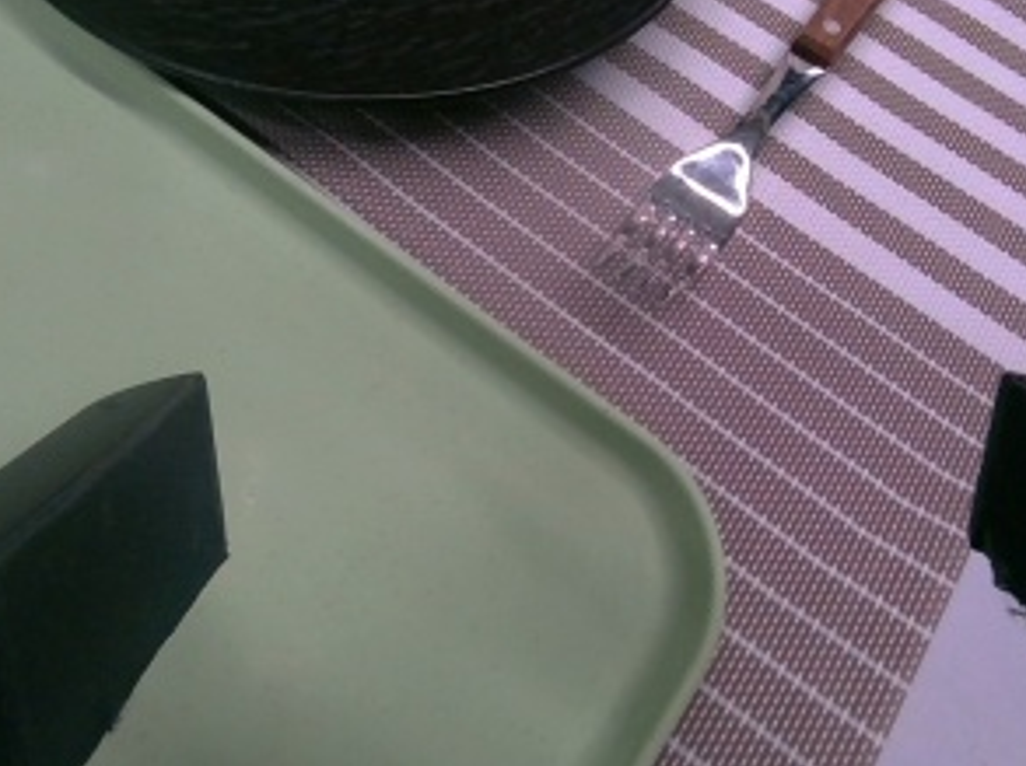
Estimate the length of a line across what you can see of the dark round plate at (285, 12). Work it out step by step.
Real size ~ 14.2 cm
Edge pixels: (68, 15), (649, 15)
Apparent size = 649 - 68 = 581 px
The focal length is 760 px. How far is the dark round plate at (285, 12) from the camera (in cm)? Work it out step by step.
Depth = focal length * real size / apparent size = 760 * 14.2 / 581 = 18.6 cm
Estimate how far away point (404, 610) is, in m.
0.152
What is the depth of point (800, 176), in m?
0.212
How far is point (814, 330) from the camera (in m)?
0.193
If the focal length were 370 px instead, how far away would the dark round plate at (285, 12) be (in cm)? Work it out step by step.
Depth = focal length * real size / apparent size = 370 * 14.2 / 581 = 9.0 cm
